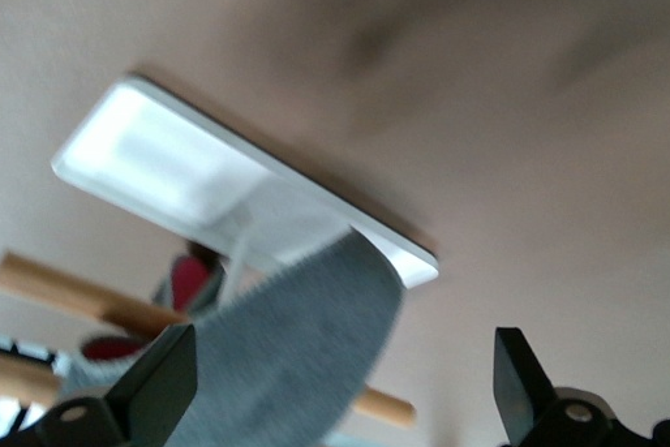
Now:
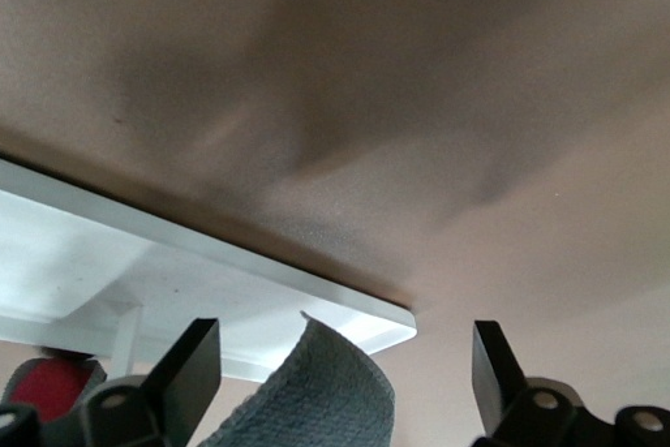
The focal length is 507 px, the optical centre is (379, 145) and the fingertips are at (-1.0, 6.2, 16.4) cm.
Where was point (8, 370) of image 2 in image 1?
[167, 261]
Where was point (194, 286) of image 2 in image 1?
[287, 210]
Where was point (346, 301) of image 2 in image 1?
[386, 236]
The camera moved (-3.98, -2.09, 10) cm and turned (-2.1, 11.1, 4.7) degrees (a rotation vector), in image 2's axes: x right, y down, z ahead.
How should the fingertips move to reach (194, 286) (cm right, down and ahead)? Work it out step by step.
Match in image 1: (287, 210)
Lens distortion: small
Corrected for the turn = (287, 210) rotated by (2.1, -11.1, -4.7) degrees = (187, 206)
Parallax in y = 206 − 286 = -80 px
Pixels from centre = 206 − 145 = 61 px
Depth = (focal length × move down − pixels from centre × move ahead) ÷ parallax = (507 × (-2.09) − 61 × 10) ÷ (-80) = (-1059.63 − 610) ÷ (-80) = -1669.63 ÷ (-80) = 20.9 cm
Right of the camera = (x − centre x) × depth ÷ focal length = (194 − 379) × 20.9 ÷ 507 = -7.6 cm
Down from the camera = (y − centre y) × depth ÷ focal length = (286 − 145) × 20.9 ÷ 507 = 5.8 cm
Offset = (right, down, depth) − fingertips = (-7.6, 5.8, 20.9) − (-1.0, 6.2, 16.4) = (-6.6, -0.4, 4.5) cm
Between the fingers? no
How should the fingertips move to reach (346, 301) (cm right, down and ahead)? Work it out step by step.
Match in image 1: (386, 236)
Lens distortion: small
Corrected for the turn = (386, 236) rotated by (2.1, -11.1, -4.7) degrees = (294, 221)
Parallax in y = 221 − 301 = -80 px
Pixels from centre = 221 − 145 = 76 px
Depth = (focal length × move down − pixels from centre × move ahead) ÷ parallax = (507 × (-2.09) − 76 × 10) ÷ (-80) = (-1059.63 − 760) ÷ (-80) = -1819.63 ÷ (-80) = 22.7 cm
Right of the camera = (x − centre x) × depth ÷ focal length = (346 − 379) × 22.7 ÷ 507 = -1.5 cm
Down from the camera = (y − centre y) × depth ÷ focal length = (301 − 145) × 22.7 ÷ 507 = 7.0 cm
Offset = (right, down, depth) − fingertips = (-1.5, 7.0, 22.7) − (-1.0, 6.2, 16.4) = (-0.5, 0.8, 6.3) cm
Between the fingers? no
